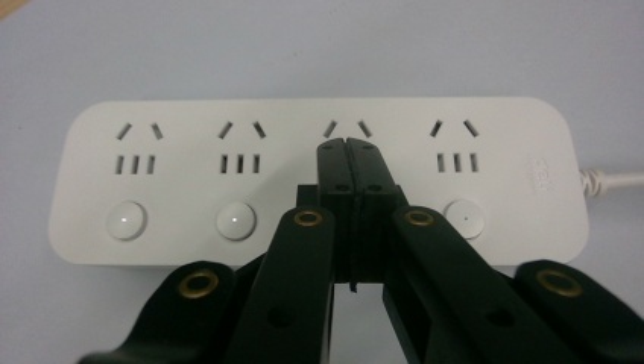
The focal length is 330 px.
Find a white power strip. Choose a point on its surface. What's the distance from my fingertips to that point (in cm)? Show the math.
Where the fingertips would meet: at (336, 167), depth ~ 10.8 cm
White power strip: at (181, 173), depth ~ 13.0 cm
Forward = object depth - fingertip depth = 13.0 - 10.8 = 2.2 cm
Right of the fingertips ~ -6.0 cm
Down from the fingertips ~ 0.1 cm
Distance = sqrt(forward**2 + right**2 + down**2) = sqrt(2.2**2 + (-6.0)**2 + 0.1**2) = 6.4 cm
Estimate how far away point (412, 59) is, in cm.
17.7
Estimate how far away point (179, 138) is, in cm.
13.5
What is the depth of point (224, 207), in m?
0.125
